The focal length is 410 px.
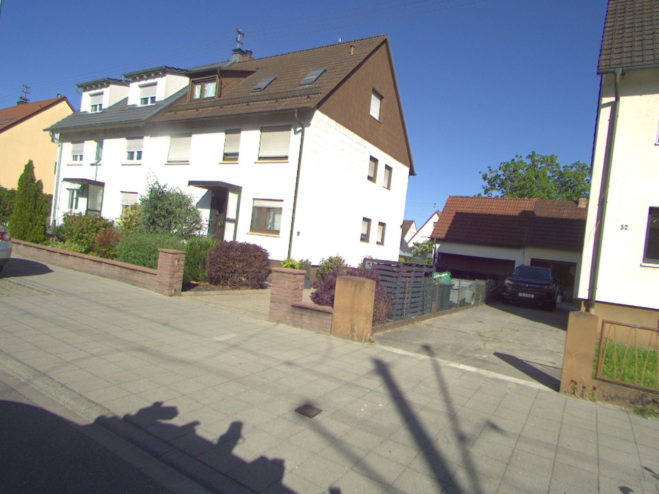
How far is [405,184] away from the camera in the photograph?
71.3 ft

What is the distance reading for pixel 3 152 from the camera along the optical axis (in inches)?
1246

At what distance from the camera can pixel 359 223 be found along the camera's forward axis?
59.0ft

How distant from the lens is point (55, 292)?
799 cm

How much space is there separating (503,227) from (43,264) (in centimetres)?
2181

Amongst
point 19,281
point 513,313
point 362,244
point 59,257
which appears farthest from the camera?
point 362,244

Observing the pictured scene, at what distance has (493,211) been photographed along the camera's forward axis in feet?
81.3

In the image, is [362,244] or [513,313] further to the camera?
[362,244]

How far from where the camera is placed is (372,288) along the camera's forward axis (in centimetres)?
642

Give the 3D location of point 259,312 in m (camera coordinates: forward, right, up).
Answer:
(8.42, -1.44, -1.30)

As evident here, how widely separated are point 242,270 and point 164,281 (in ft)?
7.23

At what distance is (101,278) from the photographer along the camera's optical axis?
414 inches

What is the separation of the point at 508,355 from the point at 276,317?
405cm

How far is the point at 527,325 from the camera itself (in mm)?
10702

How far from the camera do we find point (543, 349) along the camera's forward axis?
24.8ft

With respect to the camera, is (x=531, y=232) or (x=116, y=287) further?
(x=531, y=232)

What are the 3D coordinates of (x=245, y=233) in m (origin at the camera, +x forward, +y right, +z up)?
(16.17, -3.30, 0.51)

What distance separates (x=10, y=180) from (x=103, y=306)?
32.2 m

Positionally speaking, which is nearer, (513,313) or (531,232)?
(513,313)

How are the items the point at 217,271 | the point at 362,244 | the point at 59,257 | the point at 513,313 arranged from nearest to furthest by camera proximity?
the point at 217,271 → the point at 59,257 → the point at 513,313 → the point at 362,244

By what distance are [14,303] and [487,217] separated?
23.3 meters

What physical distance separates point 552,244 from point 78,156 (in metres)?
26.8

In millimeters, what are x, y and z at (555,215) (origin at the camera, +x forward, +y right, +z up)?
(22998, 13045, 1719)
